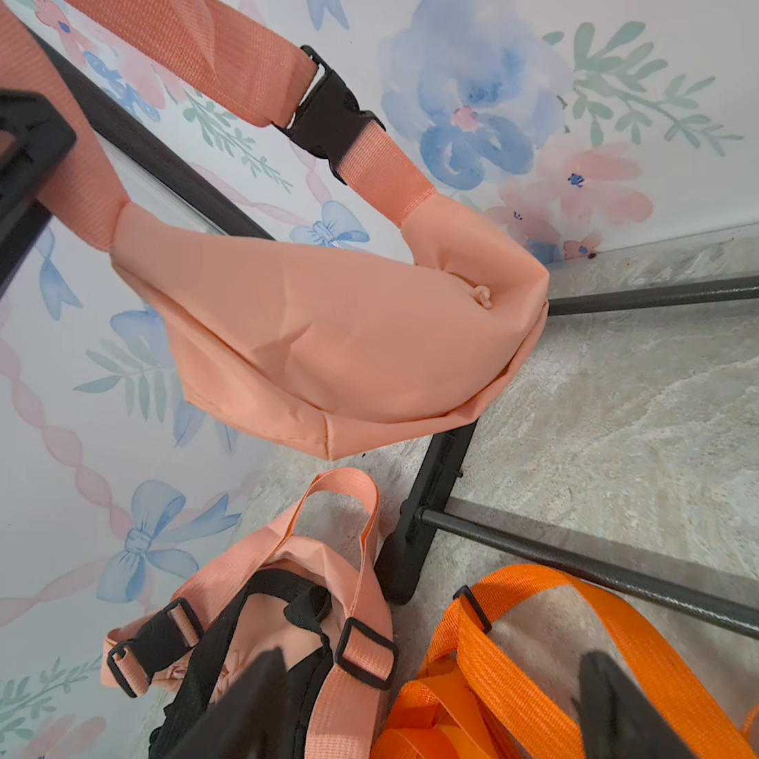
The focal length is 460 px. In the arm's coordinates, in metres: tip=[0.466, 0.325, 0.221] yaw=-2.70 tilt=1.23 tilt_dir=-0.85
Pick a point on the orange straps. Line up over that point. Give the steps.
Orange straps: pixel (520, 699)
Where the gripper would land: (698, 757)
Offset right in the picture ≈ -0.073 m
Offset up in the picture ≈ 0.024 m
Picture right, in the arm's axes = (cos(yaw), sin(yaw)) = (cos(-2.70), sin(-2.70)) = (-0.904, -0.427)
Picture up, in the arm's axes = (-sin(yaw), cos(yaw)) = (0.427, -0.904)
Move = offset right · picture right + offset up · picture up = -0.073 · (-0.904, -0.427) + 0.024 · (0.427, -0.904) = (0.076, 0.009) m
Target = tip + move = (0.466, 0.325) + (0.076, 0.009) = (0.542, 0.334) m
Distance to move = √(0.076² + 0.009²) = 0.077 m
Lined up before the move (within 0.02 m)? 0.077 ≥ 0.02, so no
